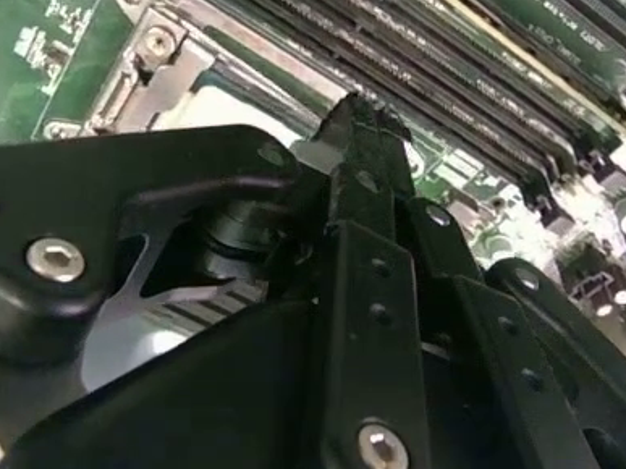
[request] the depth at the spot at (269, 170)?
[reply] Roughly 10.6 cm from the viewpoint.
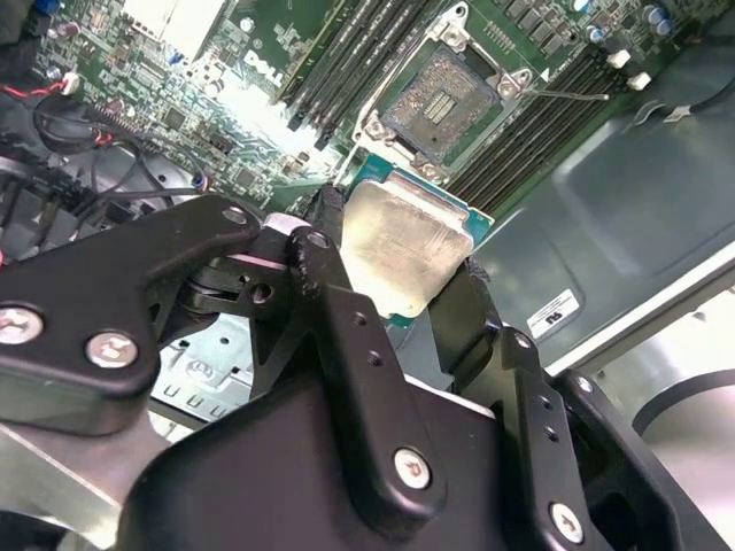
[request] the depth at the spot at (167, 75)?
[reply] Roughly 28.2 cm from the viewpoint.
